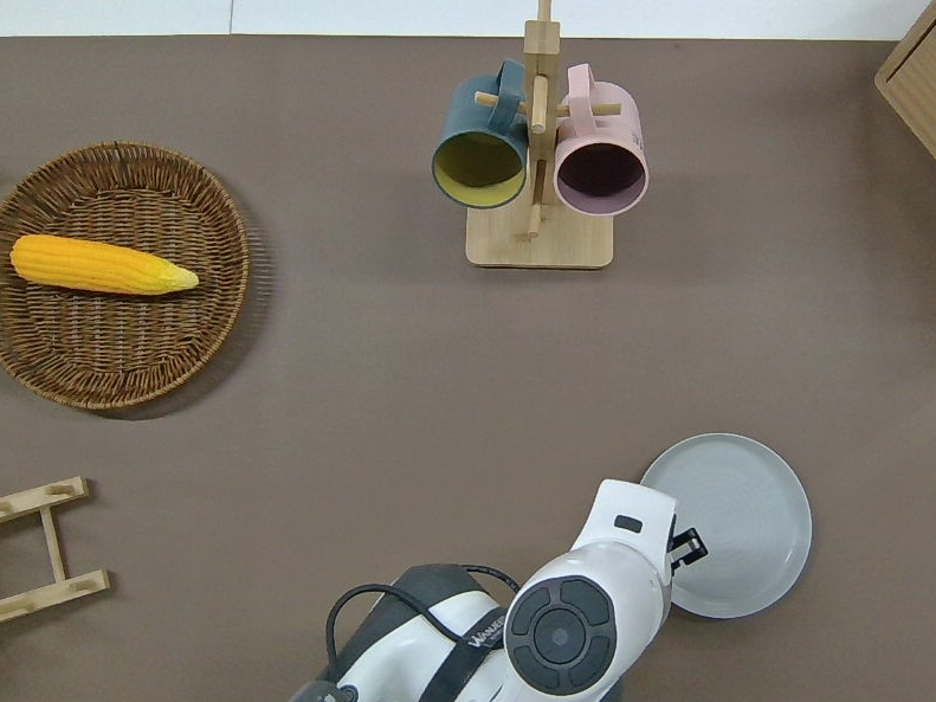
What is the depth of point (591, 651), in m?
0.492
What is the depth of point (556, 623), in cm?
49.9
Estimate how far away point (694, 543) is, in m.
0.736
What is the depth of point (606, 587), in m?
0.515
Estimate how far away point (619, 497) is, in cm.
65.1
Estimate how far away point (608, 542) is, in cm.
62.8
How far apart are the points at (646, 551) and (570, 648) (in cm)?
15.0
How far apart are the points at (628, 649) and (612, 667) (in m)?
0.016
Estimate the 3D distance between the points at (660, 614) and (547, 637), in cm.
13.6
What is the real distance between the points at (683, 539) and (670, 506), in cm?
11.3
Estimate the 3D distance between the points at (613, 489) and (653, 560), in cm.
6.4
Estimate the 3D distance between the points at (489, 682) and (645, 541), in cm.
16.1
